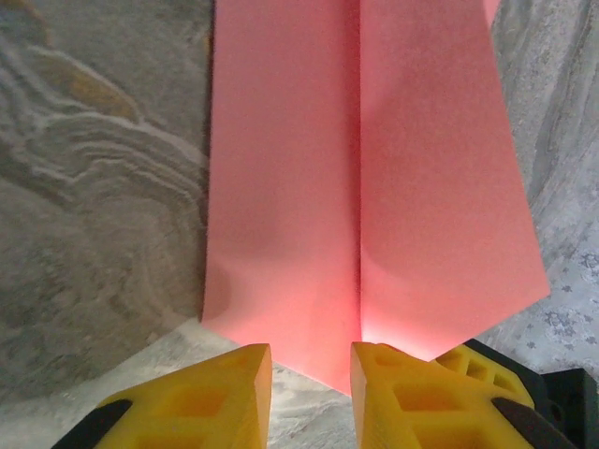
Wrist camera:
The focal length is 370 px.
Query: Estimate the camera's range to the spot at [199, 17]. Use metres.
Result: 0.064
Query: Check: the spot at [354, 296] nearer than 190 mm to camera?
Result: Yes
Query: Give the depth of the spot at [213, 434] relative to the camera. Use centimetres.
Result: 5.4
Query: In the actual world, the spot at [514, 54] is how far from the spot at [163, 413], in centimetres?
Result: 17.1
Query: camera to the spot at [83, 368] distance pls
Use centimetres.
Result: 7.9
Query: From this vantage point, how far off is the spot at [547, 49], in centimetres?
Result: 16.6
